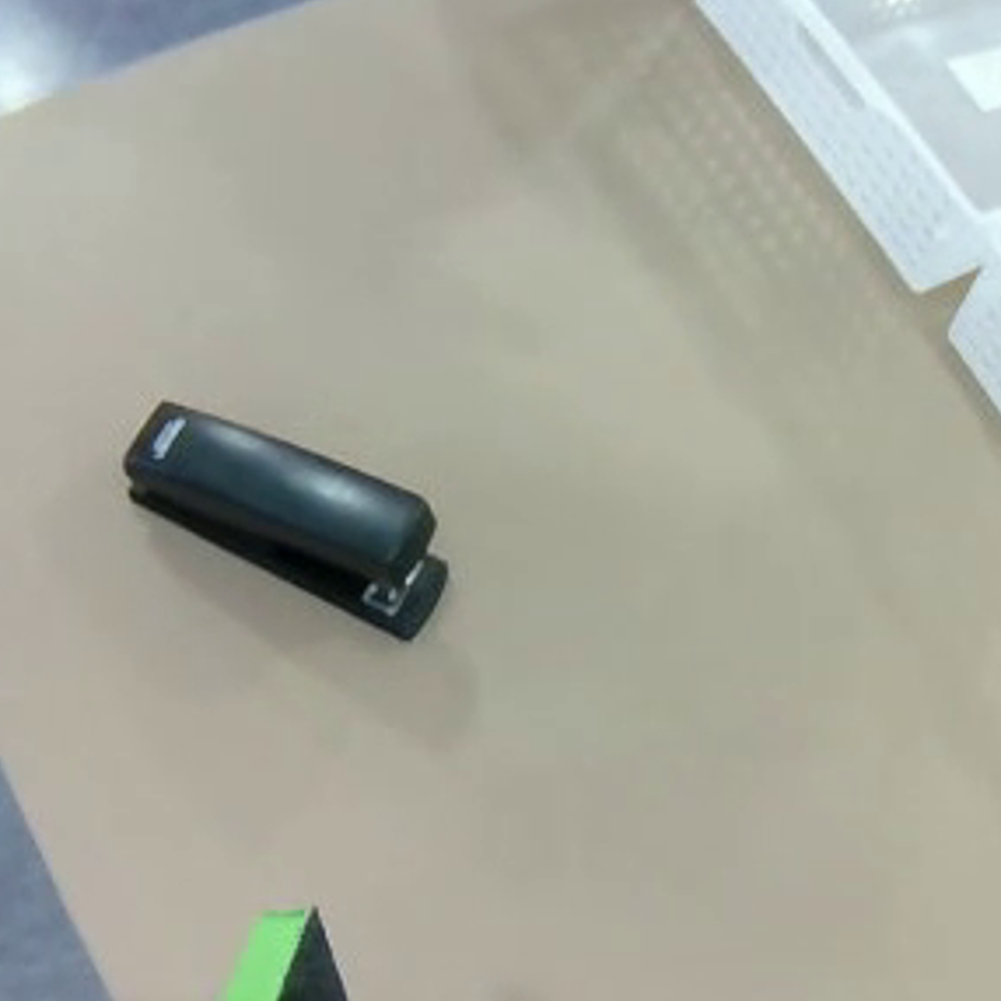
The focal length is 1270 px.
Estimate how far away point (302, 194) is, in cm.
51.5
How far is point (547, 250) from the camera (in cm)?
52.5
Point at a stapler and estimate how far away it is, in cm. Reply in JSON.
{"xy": [285, 519], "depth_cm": 40.6}
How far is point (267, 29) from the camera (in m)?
0.544
